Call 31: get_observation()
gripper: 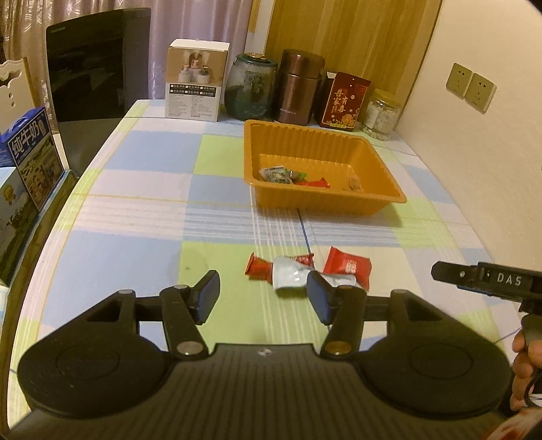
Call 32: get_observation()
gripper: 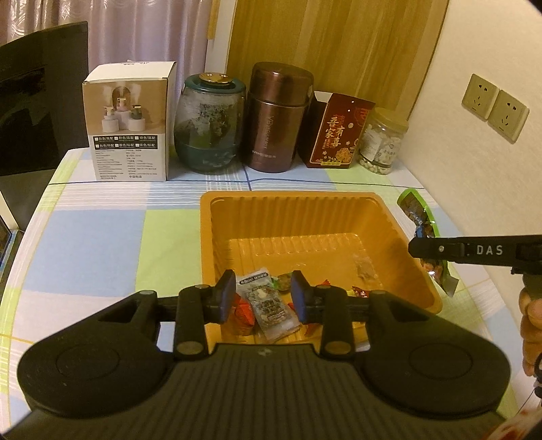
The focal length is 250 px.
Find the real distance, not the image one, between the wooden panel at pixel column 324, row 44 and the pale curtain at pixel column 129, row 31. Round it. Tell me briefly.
Close to 41 inches.

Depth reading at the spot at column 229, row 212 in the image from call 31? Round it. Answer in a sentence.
It's about 15 inches away.

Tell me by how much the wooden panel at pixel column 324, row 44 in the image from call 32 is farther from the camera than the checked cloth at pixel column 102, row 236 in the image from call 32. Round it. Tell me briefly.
Estimated 5 inches.

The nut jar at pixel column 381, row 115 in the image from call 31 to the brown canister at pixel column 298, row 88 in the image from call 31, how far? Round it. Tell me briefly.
About 10 inches, straight-line.

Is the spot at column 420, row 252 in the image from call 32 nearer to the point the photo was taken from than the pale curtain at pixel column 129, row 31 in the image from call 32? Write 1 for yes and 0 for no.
1

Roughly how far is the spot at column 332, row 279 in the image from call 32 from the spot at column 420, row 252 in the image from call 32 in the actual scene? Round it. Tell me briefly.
Looks like 6 inches.

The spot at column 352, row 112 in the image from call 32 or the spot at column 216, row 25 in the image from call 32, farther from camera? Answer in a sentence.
The spot at column 216, row 25 in the image from call 32 is deeper.

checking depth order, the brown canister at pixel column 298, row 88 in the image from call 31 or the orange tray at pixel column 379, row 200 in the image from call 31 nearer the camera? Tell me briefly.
Looks like the orange tray.

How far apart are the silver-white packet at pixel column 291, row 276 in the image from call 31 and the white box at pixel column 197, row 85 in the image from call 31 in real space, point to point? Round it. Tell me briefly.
~18 inches

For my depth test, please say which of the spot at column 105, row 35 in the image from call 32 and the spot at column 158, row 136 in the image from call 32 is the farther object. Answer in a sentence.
The spot at column 105, row 35 in the image from call 32 lies farther out.

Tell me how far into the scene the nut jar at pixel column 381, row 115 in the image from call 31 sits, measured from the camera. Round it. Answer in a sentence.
That's 25 inches.

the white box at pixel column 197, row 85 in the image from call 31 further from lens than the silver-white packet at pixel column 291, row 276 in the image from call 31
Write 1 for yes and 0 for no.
1

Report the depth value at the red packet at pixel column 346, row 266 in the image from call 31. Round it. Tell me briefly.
13 inches from the camera.

